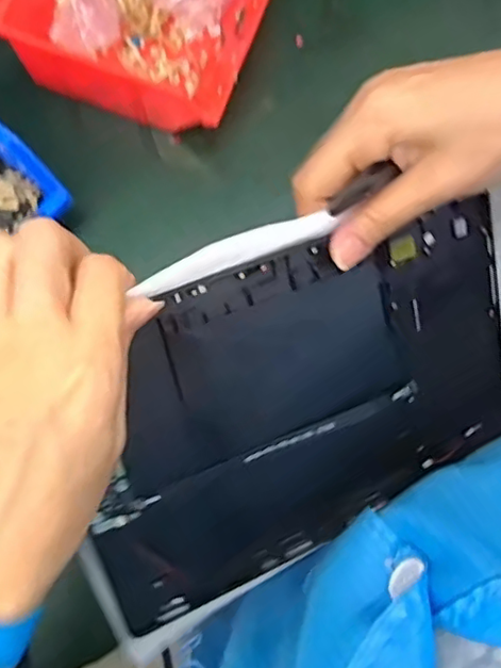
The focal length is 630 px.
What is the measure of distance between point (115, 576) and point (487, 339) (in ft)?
0.749

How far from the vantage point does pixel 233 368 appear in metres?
0.288

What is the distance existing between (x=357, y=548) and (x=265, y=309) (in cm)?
12.2

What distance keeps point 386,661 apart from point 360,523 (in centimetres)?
9.9

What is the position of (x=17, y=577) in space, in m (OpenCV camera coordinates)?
(-0.077, 0.080, 0.209)

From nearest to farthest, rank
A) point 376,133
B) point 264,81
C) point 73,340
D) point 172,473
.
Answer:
point 73,340, point 376,133, point 172,473, point 264,81

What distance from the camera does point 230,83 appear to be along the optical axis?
0.353 meters

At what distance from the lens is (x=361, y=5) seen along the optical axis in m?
0.399

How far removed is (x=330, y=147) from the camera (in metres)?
0.272

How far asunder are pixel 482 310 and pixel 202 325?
16.2 centimetres

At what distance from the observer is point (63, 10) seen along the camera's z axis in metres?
0.354

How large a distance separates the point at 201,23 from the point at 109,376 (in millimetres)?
273

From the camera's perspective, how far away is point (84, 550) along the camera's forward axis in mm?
285

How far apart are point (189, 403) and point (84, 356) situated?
0.253 feet

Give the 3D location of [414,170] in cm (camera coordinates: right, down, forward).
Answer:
(6.9, -6.9, 26.9)

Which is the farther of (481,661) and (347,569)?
(347,569)

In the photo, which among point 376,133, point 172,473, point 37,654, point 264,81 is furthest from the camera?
point 264,81

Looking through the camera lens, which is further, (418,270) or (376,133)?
(418,270)

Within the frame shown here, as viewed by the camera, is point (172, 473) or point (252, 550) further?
point (252, 550)

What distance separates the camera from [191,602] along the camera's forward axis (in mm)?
312

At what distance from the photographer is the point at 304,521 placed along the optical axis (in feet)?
1.135

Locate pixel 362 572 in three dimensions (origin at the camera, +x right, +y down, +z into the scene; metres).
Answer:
(0.051, 0.108, 0.291)

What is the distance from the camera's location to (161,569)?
11.87 inches
